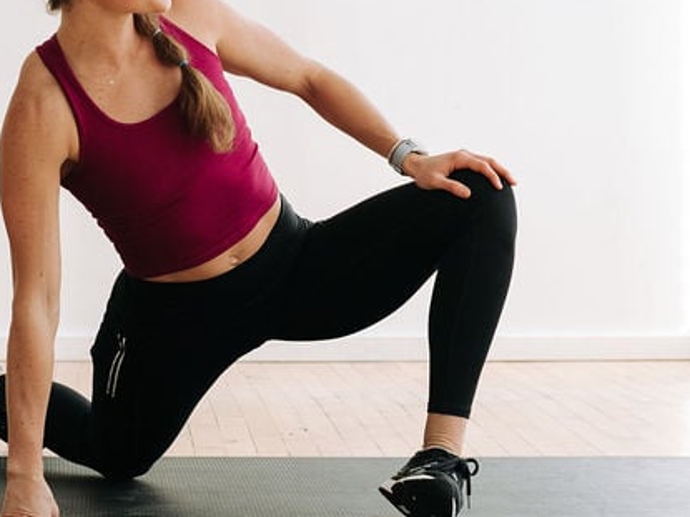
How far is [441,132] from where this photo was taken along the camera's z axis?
4765 mm

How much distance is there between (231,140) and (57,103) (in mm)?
279

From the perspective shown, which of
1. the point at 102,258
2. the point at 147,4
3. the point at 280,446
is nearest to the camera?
the point at 147,4

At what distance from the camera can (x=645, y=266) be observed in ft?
15.9

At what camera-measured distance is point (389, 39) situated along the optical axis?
4.73 m

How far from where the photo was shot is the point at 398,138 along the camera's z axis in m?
2.70

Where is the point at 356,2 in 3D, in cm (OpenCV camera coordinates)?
(3, -72, 472)

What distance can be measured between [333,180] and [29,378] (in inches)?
96.1

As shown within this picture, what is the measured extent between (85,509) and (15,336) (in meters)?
0.34

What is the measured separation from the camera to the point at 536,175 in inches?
189

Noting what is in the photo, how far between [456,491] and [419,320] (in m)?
2.36

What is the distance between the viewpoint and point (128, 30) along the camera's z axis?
2.51 metres

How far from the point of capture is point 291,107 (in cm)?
473

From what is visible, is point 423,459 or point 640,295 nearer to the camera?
point 423,459

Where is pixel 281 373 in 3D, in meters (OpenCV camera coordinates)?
(-0.17, 0.30, 4.46)

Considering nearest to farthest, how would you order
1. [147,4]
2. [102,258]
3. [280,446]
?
1. [147,4]
2. [280,446]
3. [102,258]

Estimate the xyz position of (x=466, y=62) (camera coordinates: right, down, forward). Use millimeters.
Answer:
(342, -556, 4759)

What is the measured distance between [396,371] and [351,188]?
557 mm

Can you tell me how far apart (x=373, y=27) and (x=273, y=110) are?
0.37m

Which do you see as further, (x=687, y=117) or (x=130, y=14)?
(x=687, y=117)

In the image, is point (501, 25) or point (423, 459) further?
point (501, 25)

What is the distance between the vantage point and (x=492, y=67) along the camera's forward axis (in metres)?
4.77

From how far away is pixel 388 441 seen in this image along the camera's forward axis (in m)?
3.35
